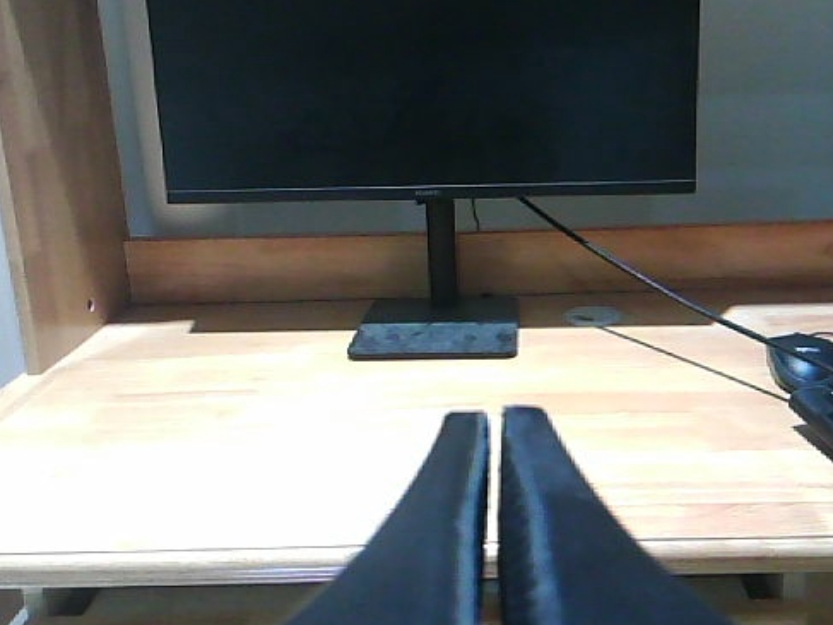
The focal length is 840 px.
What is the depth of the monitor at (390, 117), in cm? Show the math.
Physical span ~ 54.8 cm
Edge pixels: (158, 117), (695, 117)
Span in pixels = 695 - 158 = 537 px
Distance = focal length * physical span / span in pixels = 840 * 54.8 / 537 = 85.7 cm
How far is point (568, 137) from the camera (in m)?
0.877
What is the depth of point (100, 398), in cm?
76.7
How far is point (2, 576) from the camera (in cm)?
54.2
